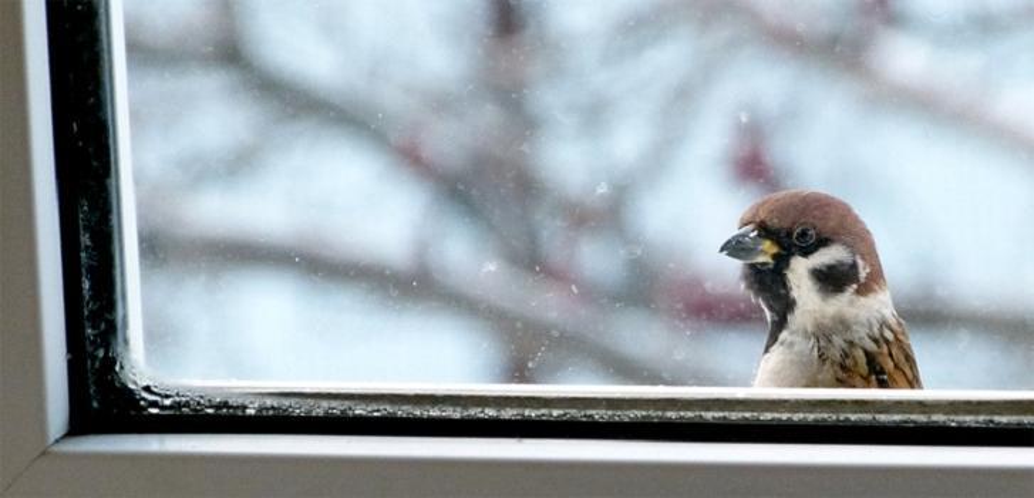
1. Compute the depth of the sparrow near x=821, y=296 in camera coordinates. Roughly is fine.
38 centimeters
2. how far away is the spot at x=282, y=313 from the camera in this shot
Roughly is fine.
34 centimeters
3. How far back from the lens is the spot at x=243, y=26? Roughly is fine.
35 centimeters
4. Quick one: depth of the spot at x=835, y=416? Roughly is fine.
31 centimeters
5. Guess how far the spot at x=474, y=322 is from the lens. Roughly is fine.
34 centimeters
